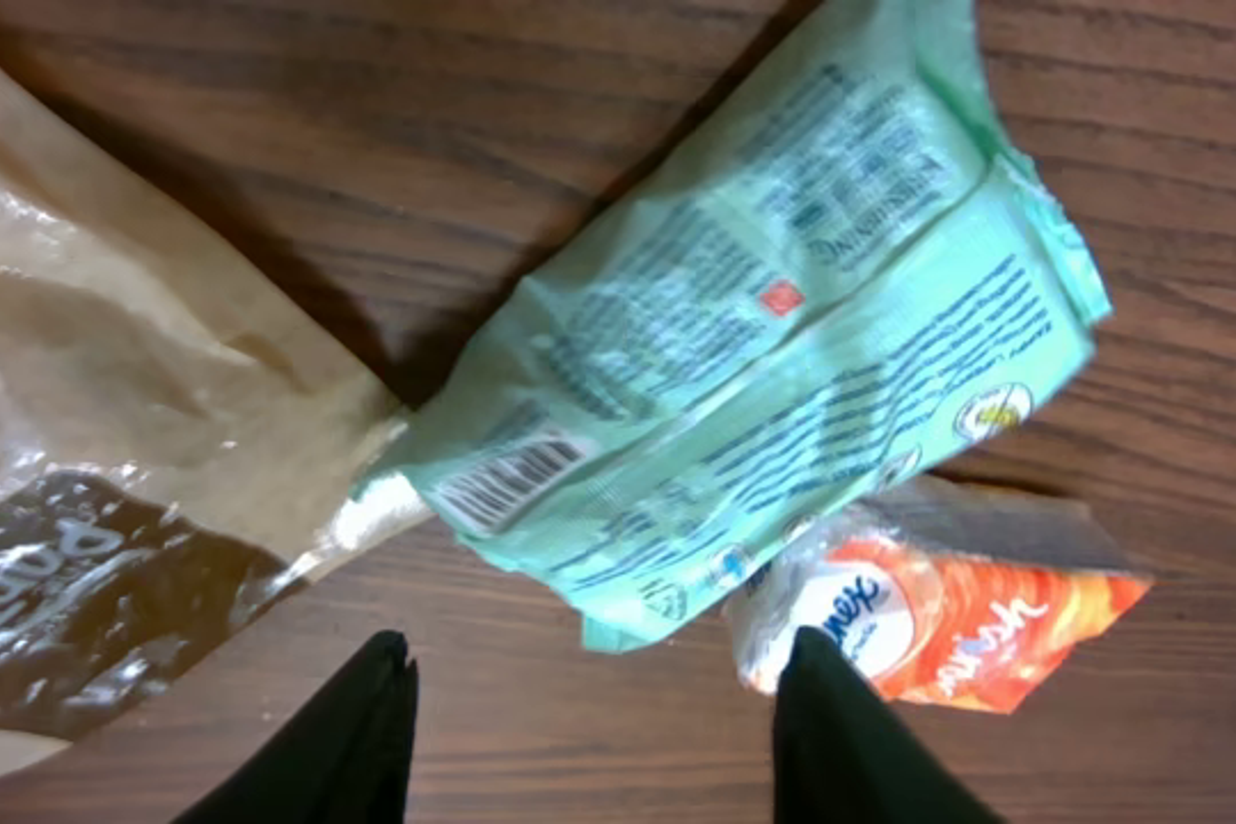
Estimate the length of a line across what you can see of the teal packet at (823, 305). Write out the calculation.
Actual size ≈ 10.8 cm
Edge pixels: (530, 576), (1006, 137)
Apparent size = √((1006 - 530)² + (576 - 137)²) = 648 px
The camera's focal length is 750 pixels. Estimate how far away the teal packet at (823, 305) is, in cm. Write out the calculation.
Depth = focal length · actual size / apparent size = 750 · 10.8 / 648 = 12.5 cm
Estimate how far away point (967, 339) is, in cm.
11.3
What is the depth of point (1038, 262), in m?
0.11
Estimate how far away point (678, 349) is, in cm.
12.1
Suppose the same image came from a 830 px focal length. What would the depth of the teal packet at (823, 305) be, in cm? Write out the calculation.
Depth = focal length · actual size / apparent size = 830 · 10.8 / 648 = 13.8 cm
